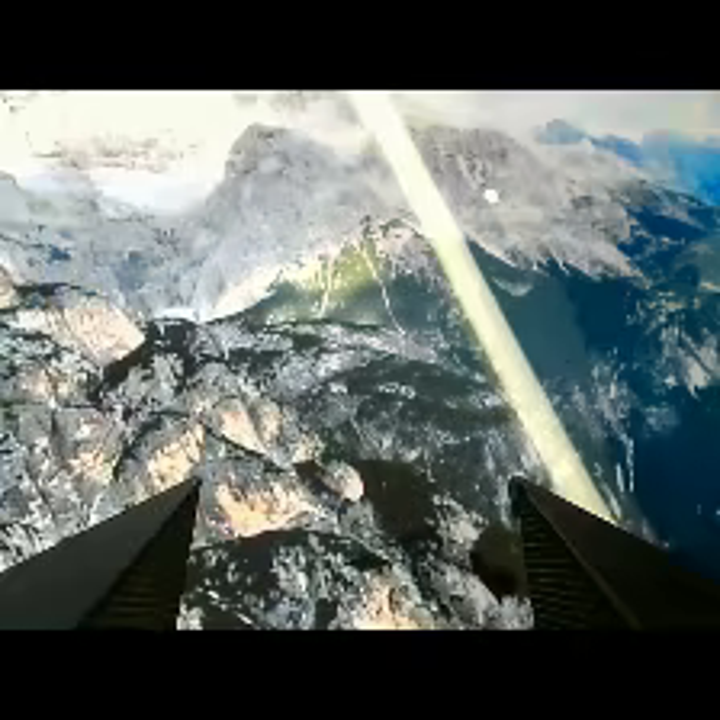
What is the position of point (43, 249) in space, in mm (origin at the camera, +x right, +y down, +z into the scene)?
(-201, -85, 530)

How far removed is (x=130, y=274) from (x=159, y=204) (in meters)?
0.070

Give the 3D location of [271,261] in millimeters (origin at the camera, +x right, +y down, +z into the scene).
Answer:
(-49, -84, 588)

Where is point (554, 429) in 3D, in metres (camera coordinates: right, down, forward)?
(0.170, 0.044, 0.601)

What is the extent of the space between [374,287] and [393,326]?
0.036m

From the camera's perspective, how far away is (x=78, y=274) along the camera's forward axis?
529 mm

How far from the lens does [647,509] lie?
1.982 ft

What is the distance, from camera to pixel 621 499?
597mm

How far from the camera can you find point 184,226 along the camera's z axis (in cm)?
57.7

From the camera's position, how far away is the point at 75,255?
1.757 feet

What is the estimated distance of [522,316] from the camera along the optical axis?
0.642 metres

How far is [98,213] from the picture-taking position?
1.829 ft

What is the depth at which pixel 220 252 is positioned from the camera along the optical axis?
0.576 m

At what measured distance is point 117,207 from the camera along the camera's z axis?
0.566 meters

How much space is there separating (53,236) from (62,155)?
0.072 metres
